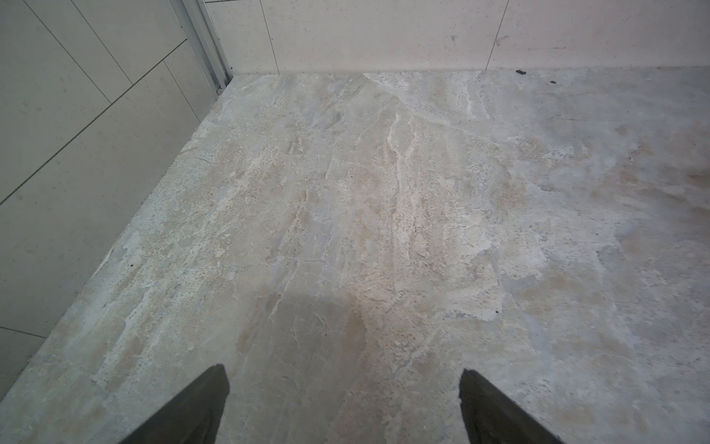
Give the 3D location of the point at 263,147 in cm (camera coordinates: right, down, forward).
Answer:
(-9.0, -8.3, 26.8)

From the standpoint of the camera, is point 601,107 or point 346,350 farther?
point 601,107

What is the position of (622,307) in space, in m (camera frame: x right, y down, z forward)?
(0.168, 0.044, 0.152)

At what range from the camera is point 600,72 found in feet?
0.943

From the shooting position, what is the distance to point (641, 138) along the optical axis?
0.225 metres

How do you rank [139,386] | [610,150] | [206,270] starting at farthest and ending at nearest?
[610,150] > [206,270] > [139,386]

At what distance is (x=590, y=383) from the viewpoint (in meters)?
0.134

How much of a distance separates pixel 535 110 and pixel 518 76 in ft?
0.220

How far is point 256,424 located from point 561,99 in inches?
15.11

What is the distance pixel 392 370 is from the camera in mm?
145

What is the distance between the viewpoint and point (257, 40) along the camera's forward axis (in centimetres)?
35.1

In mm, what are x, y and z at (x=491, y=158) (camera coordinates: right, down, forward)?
(132, -61, 227)

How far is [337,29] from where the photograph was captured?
32.5 cm

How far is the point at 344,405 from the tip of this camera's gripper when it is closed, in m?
0.059

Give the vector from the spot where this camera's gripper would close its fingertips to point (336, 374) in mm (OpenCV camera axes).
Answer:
(-5, 28, 52)

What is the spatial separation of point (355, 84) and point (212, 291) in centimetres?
28.1

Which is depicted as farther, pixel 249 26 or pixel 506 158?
pixel 249 26

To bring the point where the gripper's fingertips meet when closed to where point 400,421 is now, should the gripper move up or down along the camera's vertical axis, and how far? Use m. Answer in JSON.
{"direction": "down", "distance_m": 0.044}

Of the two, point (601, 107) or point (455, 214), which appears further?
point (601, 107)

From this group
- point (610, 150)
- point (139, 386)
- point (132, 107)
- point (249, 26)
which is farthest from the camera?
point (249, 26)

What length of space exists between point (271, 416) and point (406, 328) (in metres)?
0.090

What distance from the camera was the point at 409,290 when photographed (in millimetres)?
169

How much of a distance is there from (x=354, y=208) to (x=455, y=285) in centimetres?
9.5

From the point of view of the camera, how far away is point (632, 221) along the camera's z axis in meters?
0.182

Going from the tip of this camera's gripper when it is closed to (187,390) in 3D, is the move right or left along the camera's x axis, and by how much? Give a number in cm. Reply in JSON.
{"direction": "left", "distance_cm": 4.6}

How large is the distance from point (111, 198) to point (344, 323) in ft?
0.922

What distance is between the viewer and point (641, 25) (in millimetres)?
275
